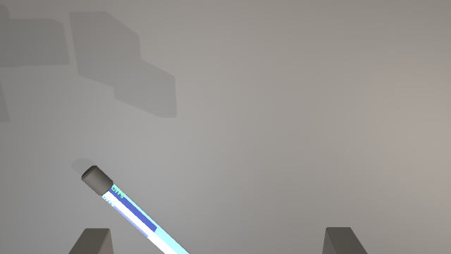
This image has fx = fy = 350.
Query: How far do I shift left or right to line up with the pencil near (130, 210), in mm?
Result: 50 millimetres left.
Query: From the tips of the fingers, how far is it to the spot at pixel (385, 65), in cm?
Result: 13 centimetres.
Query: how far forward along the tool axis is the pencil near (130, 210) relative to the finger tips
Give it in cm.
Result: 7 centimetres.
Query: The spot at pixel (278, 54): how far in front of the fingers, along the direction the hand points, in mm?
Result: 80 millimetres.
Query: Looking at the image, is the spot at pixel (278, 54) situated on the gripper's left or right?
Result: Right.
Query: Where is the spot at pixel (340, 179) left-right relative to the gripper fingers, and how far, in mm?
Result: 73 millimetres right.
